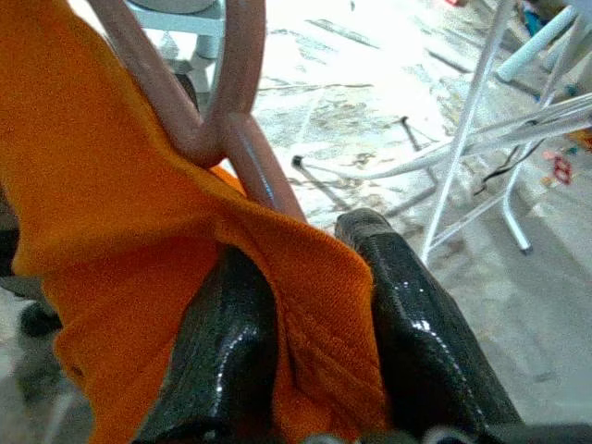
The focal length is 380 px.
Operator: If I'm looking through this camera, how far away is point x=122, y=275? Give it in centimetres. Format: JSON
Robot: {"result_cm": 9.5}
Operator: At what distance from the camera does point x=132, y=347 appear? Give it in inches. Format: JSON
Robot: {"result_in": 3.6}
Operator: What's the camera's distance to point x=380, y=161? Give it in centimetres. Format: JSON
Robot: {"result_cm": 112.5}
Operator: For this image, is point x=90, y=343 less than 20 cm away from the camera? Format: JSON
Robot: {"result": true}
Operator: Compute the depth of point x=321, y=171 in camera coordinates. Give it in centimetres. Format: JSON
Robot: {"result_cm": 103.8}
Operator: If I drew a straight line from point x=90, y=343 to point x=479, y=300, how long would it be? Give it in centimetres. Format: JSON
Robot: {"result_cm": 104.7}
